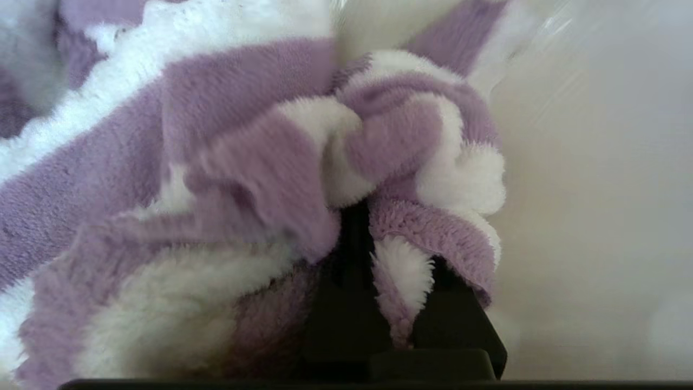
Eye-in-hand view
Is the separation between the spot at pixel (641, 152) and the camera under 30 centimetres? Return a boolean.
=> True
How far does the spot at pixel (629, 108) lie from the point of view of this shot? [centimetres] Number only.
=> 12.9
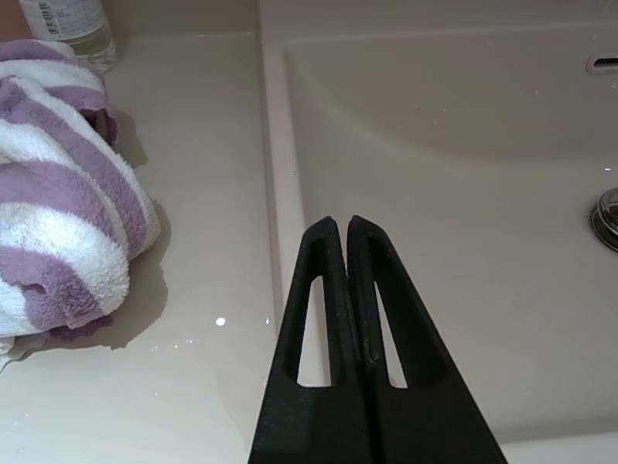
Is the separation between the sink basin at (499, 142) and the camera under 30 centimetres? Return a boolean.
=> False
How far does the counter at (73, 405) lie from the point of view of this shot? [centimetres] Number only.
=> 25.6
